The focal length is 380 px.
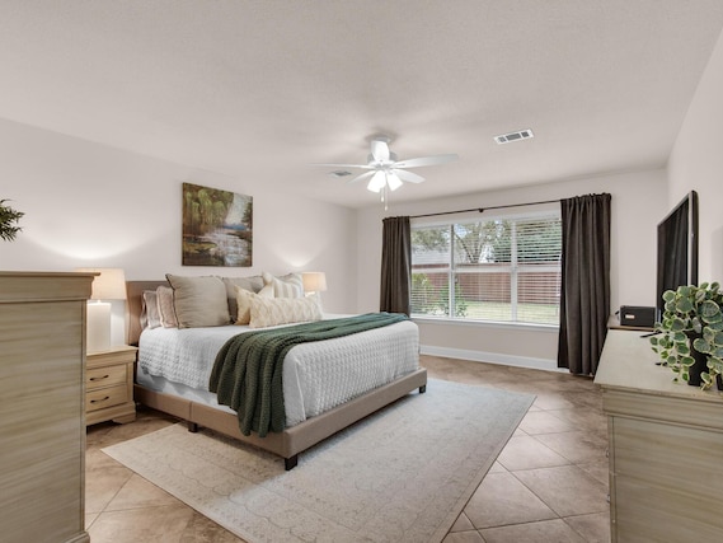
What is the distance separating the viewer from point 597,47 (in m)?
1.97

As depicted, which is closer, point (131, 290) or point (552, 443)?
point (552, 443)

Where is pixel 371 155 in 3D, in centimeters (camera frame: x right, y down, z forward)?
(9, -99, 324)

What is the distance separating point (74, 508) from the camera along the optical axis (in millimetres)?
1530

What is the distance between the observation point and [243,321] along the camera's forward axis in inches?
141

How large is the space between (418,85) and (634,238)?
3.44 meters

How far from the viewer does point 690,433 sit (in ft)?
3.49

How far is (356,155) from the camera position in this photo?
3.71 m

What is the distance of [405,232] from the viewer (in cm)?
595

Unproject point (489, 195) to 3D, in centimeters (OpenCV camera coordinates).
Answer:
(178, -106, 523)

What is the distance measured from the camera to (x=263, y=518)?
1.91 metres

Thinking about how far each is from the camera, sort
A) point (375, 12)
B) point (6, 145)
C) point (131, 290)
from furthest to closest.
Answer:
point (131, 290), point (6, 145), point (375, 12)

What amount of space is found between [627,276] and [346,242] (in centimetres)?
395

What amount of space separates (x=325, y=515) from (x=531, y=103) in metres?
2.84

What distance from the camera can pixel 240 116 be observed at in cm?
285

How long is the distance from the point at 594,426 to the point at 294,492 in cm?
238

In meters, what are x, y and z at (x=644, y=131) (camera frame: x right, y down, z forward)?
(2.33, -1.15, 3.09)

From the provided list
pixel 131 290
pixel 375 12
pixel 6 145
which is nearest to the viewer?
pixel 375 12

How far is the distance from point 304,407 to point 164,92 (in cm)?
224

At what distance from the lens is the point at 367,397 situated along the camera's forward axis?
2992mm

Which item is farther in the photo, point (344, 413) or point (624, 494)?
point (344, 413)

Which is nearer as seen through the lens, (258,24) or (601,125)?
(258,24)

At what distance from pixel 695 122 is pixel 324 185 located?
11.8ft
